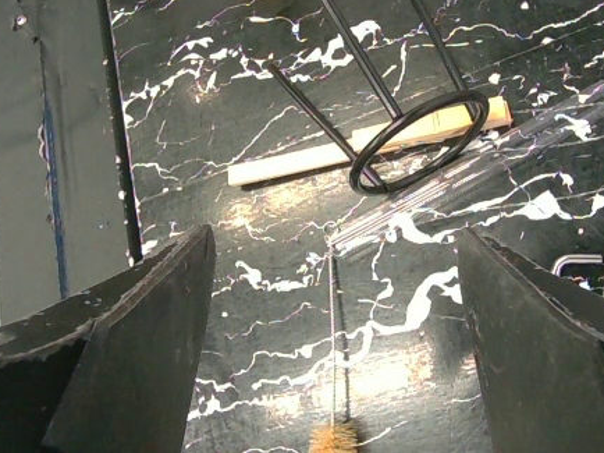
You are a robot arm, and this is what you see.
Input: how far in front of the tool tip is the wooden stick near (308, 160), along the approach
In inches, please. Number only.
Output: 5
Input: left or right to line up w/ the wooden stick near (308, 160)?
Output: left
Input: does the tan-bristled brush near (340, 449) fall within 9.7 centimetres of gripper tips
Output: No.
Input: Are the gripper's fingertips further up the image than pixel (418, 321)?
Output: Yes.
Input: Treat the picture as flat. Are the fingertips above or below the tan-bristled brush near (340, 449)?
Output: Above.
